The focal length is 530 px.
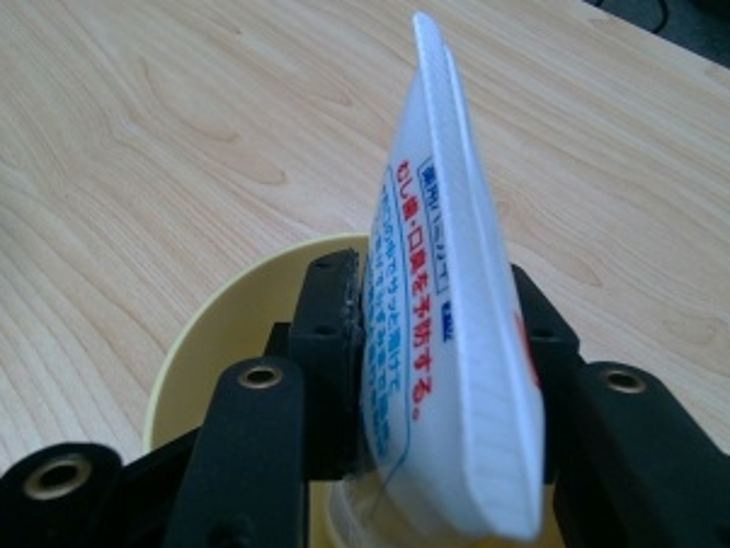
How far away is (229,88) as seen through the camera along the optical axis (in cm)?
30.5

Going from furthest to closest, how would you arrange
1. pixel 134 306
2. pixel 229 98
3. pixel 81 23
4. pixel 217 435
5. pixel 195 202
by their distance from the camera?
1. pixel 81 23
2. pixel 229 98
3. pixel 195 202
4. pixel 134 306
5. pixel 217 435

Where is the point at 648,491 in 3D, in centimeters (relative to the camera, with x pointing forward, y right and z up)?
(5.4, 2.9, -2.3)

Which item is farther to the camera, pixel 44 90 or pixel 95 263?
pixel 44 90

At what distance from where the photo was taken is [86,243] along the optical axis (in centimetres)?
24.9

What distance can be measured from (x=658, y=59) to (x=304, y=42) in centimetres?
21.2

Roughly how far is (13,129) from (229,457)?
1.020ft

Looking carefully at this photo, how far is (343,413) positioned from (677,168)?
0.832 ft

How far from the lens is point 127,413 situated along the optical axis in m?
0.205

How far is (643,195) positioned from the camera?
0.840 feet

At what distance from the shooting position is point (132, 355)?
0.715 feet

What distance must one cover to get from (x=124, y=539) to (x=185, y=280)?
0.183m

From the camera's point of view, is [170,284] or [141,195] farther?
[141,195]

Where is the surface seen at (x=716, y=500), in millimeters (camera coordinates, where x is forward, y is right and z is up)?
(53, 36, -23)

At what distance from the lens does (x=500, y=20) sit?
333 millimetres

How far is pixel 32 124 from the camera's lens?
0.293 meters

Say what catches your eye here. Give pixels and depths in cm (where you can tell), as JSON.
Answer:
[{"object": "mug", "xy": [221, 340], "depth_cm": 11.1}, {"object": "white tube", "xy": [449, 316]}]

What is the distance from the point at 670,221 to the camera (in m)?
0.247
